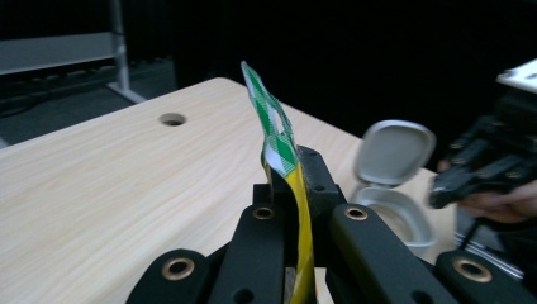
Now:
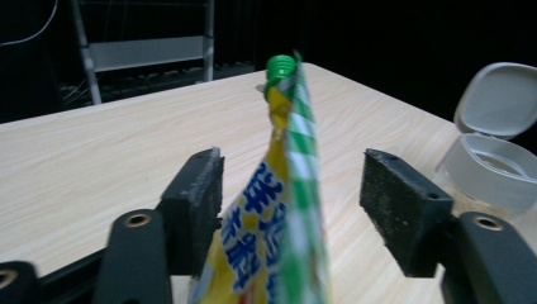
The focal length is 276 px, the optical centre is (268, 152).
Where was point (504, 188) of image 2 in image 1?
hidden
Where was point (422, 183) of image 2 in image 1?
on the gripper
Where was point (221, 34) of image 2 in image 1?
[133, 28]
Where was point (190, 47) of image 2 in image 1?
[97, 46]
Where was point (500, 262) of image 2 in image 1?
on the gripper
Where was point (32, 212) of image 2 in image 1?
out of view
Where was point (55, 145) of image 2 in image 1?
out of view
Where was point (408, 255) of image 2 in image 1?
on the gripper
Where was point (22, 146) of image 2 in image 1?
out of view
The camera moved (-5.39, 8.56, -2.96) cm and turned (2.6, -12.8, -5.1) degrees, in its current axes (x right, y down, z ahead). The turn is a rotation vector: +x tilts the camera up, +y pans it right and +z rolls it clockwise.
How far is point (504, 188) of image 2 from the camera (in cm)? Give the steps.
In image 1: hidden, so can't triangulate
Depth ≈ 25.2 cm
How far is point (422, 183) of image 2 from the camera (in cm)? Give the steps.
In image 1: it moves with the camera, so can't triangulate
Depth ≈ 7.6 cm
